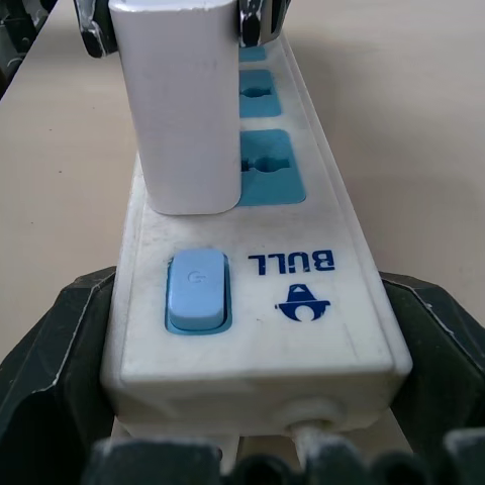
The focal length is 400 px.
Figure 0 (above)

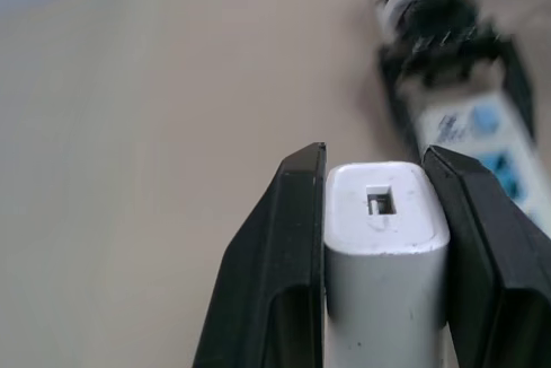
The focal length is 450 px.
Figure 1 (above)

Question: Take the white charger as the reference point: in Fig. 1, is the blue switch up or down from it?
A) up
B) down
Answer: A) up

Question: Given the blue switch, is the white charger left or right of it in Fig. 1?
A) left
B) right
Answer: A) left

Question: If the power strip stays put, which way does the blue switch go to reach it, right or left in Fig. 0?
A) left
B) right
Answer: B) right

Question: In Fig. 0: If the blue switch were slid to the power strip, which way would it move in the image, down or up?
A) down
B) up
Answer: A) down

